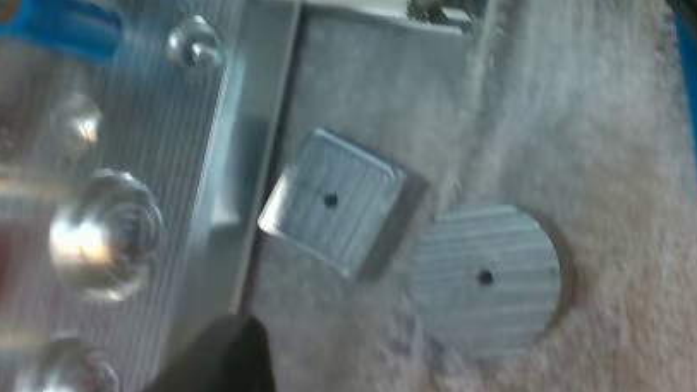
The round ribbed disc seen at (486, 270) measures 5 cm across.
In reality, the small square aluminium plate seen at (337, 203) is 4 cm wide.
